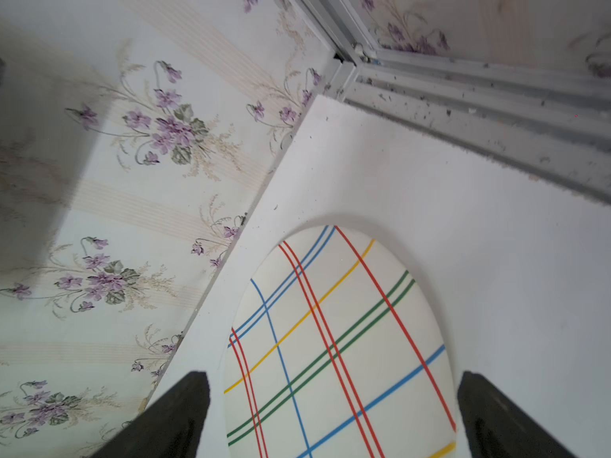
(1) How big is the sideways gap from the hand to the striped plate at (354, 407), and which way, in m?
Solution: right 0.02 meters
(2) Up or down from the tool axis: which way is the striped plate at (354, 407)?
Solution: down
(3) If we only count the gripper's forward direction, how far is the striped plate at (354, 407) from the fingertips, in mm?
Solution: roughly 68 millimeters
